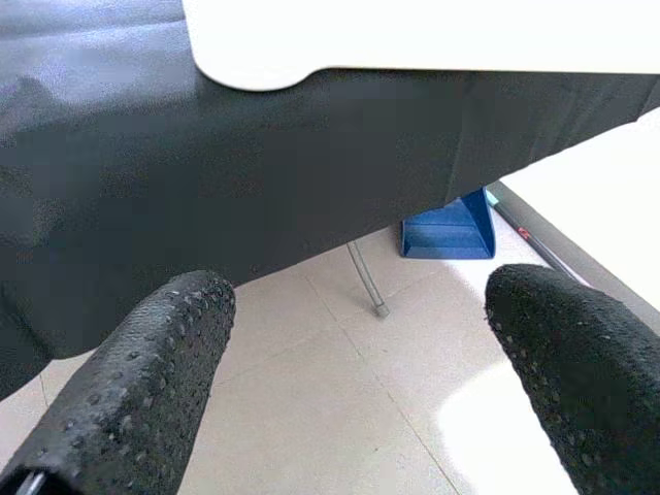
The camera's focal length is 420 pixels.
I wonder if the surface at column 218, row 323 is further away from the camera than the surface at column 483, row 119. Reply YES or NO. NO
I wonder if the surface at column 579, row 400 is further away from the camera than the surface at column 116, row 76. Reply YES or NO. NO
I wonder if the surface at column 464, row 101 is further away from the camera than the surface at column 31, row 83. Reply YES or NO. YES
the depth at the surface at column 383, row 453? about 77.1 cm
